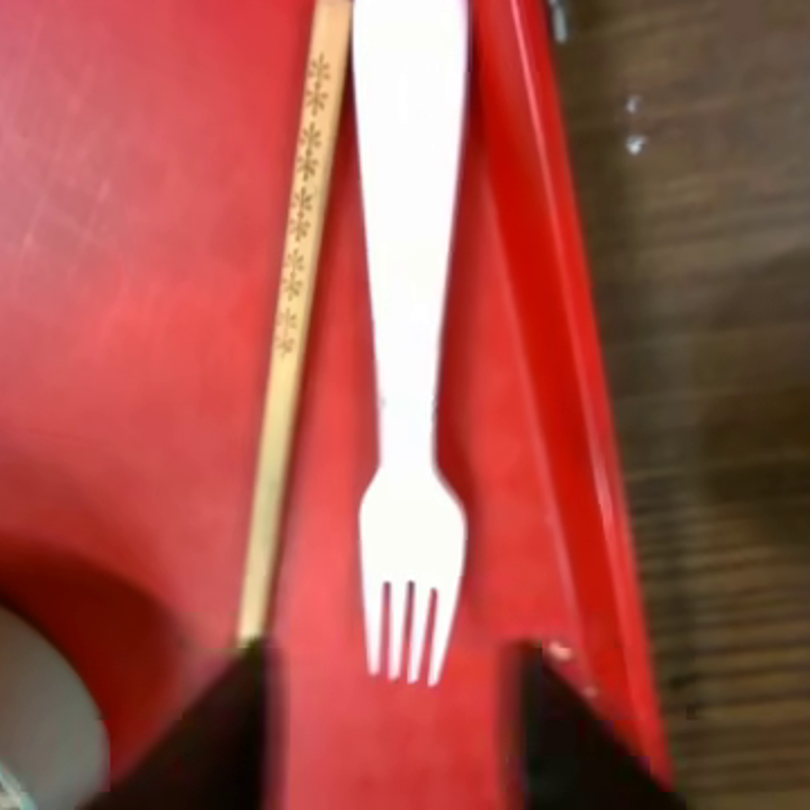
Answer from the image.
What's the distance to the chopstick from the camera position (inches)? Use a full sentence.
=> The depth of the chopstick is 5.8 inches.
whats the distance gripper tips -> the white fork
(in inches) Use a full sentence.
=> Measured at the fingertips, my distance to the white fork is 4.5 inches.
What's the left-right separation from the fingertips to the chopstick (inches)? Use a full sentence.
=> The left-right offset of the chopstick with respect to the end effector is 0.5 inches left.
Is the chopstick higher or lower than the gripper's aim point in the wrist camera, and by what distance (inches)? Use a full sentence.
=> Viewed through the wrist-mounted camera, the chopstick is displaced vertically from the gripper's boresight by 2.8 inches up.
